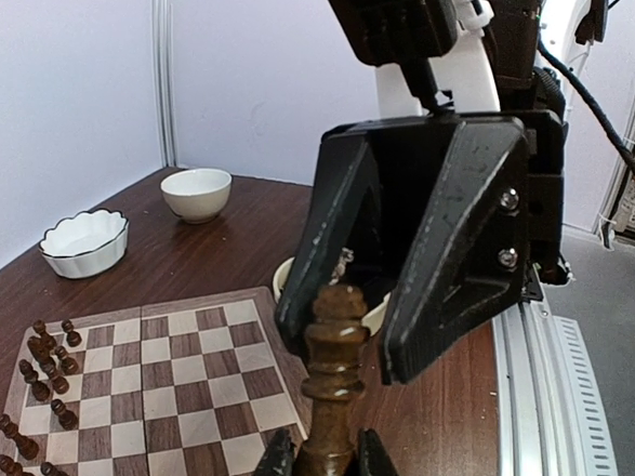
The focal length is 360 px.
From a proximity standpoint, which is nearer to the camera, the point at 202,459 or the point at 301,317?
the point at 301,317

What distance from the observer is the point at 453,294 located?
0.351ft

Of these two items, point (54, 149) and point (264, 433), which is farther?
point (54, 149)

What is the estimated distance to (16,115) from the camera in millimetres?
440

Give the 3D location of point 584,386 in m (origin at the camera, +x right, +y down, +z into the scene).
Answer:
(0.289, 0.156, 0.296)

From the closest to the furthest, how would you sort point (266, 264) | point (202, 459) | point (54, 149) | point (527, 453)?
point (202, 459)
point (527, 453)
point (266, 264)
point (54, 149)

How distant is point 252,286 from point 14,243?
0.445m

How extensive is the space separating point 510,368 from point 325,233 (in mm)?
333

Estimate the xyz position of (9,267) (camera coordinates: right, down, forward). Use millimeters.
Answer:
(-490, 40, 435)

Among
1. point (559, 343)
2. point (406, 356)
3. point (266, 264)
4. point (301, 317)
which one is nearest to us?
point (406, 356)

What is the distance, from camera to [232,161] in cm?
83.9

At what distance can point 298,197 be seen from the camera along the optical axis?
0.673 m

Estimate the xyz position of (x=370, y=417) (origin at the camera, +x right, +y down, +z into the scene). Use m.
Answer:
(0.046, 0.154, 0.285)

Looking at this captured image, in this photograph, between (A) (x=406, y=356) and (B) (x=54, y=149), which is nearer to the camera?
(A) (x=406, y=356)

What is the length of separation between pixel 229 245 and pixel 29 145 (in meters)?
0.408

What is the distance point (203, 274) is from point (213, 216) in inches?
5.89

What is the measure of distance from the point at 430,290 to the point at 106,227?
1.846ft

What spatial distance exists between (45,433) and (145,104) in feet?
2.409

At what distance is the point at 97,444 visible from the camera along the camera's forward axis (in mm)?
213

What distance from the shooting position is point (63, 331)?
0.310m

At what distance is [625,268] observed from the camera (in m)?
0.509

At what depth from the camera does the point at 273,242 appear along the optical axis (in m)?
0.530

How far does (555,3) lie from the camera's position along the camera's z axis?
0.761 feet
